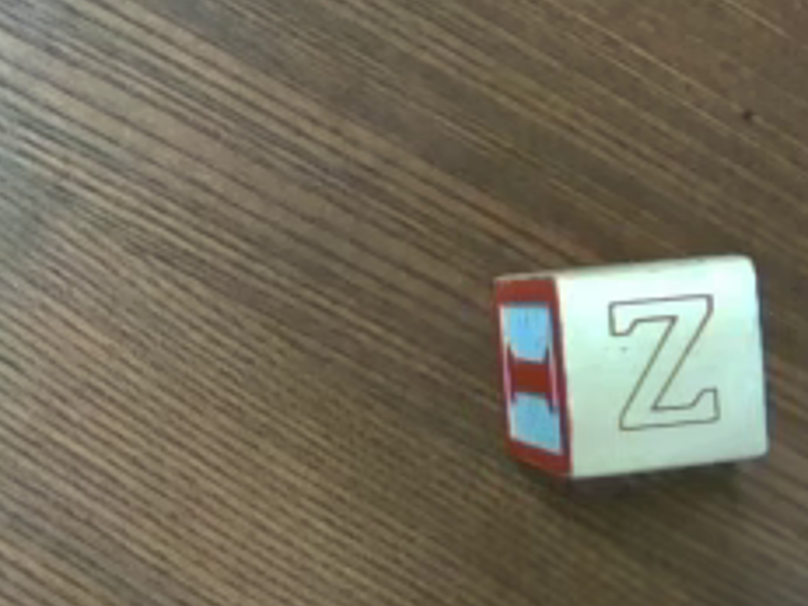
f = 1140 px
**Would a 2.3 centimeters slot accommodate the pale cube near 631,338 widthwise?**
nope

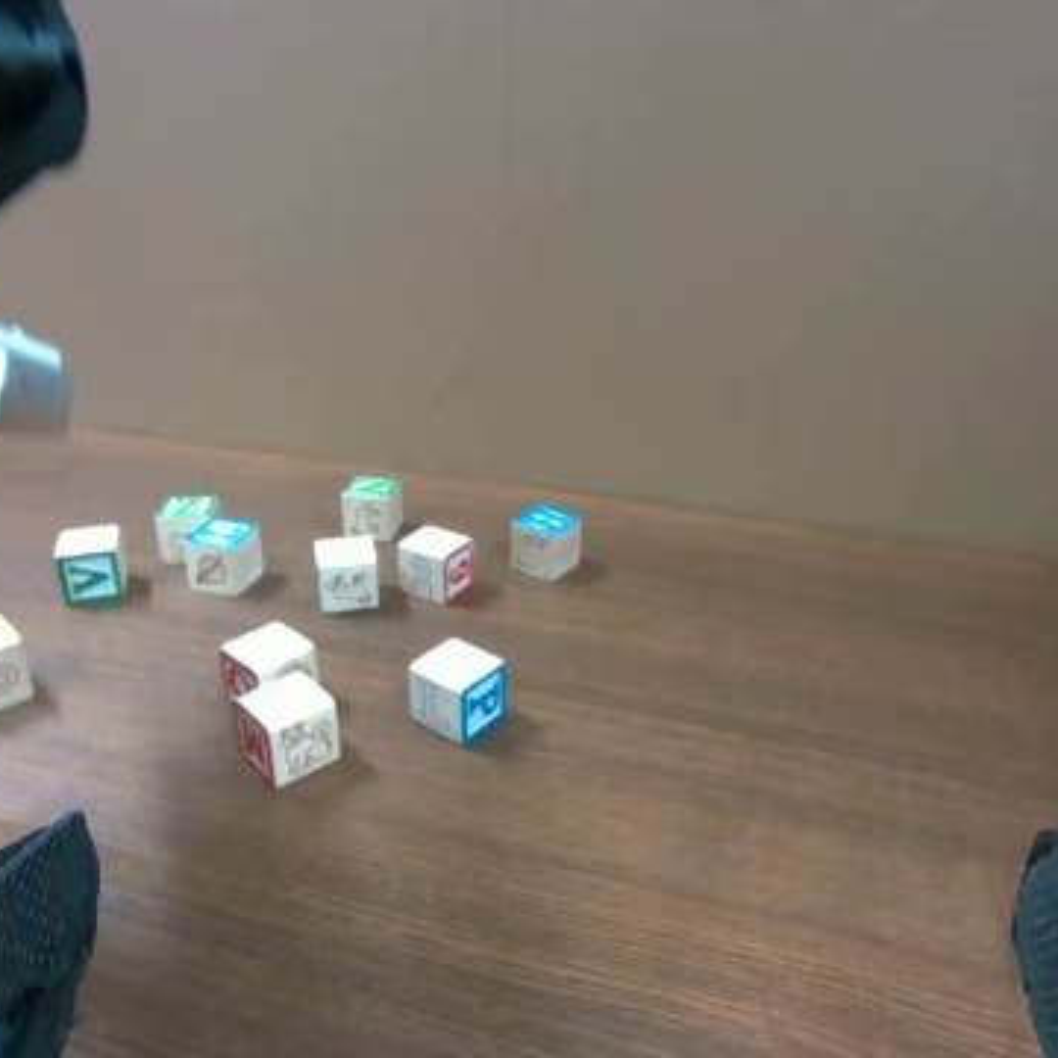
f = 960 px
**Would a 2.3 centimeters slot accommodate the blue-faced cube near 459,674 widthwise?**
nope

